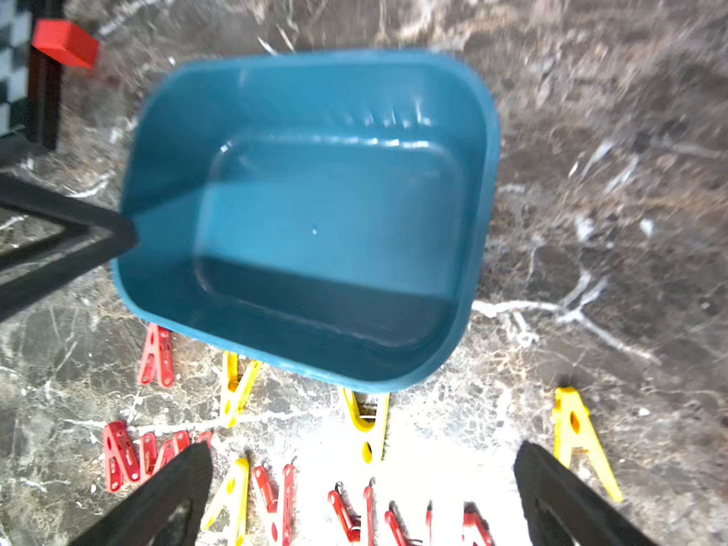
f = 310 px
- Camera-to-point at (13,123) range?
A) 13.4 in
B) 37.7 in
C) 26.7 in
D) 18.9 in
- A
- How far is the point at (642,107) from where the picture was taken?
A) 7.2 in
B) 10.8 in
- A
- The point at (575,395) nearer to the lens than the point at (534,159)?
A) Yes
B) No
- A
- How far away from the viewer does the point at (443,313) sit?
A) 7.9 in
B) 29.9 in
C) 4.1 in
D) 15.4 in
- A
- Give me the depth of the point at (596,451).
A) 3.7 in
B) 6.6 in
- B
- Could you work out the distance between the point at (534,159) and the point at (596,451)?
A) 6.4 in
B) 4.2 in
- A
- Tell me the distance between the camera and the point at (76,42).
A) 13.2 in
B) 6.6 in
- A
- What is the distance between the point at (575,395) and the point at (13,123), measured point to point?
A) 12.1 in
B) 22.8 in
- B
